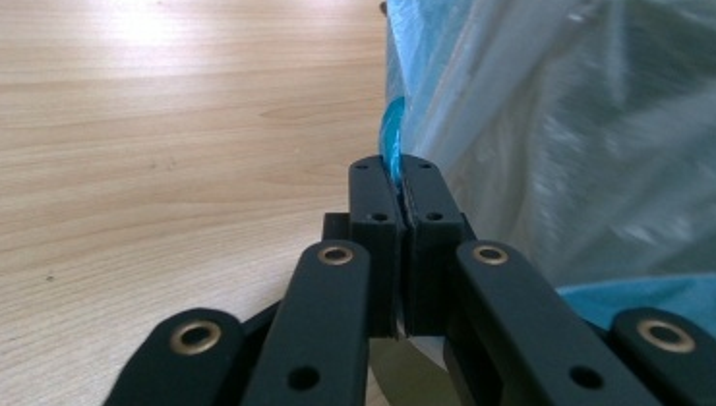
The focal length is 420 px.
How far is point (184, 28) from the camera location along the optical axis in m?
0.324

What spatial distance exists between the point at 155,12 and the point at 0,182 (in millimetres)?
180

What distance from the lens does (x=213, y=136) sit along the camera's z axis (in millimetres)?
270

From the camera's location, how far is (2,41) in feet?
0.838

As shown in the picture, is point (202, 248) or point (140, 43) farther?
point (140, 43)

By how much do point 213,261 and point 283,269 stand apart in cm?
3.7

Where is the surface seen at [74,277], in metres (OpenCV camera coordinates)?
(-0.129, 0.034, 0.191)

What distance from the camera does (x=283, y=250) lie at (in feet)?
0.784

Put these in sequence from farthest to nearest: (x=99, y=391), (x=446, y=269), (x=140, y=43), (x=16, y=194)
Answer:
(x=140, y=43), (x=16, y=194), (x=99, y=391), (x=446, y=269)

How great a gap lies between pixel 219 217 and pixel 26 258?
0.287 ft

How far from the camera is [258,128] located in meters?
0.289

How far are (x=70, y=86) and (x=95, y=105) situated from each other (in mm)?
20

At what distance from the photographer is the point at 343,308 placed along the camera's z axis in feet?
0.207

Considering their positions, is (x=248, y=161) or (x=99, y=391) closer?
(x=99, y=391)

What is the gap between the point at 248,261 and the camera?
227 millimetres

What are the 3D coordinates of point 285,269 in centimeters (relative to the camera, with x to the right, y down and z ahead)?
(-4.0, 3.7, 23.2)

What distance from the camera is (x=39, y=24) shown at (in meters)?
0.273

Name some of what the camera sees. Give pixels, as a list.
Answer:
- bag (583, 118)
